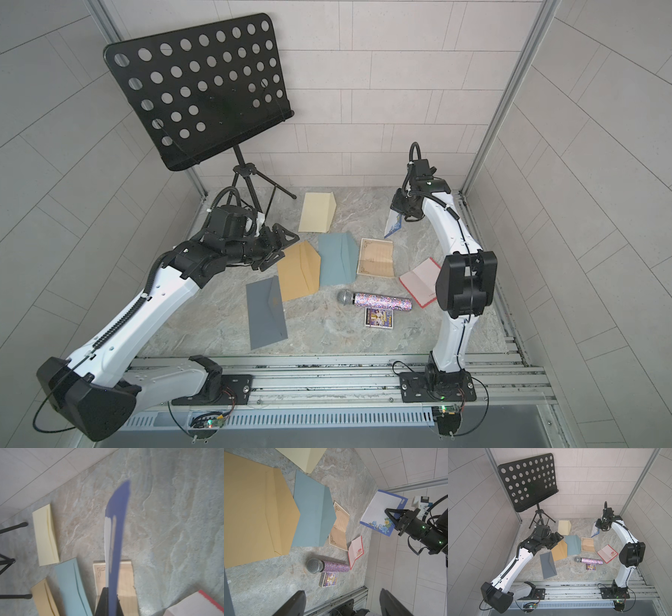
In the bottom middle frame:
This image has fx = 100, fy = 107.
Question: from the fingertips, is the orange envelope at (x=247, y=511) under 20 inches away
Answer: Yes.

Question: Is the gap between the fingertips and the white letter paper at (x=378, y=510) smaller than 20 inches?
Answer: Yes.

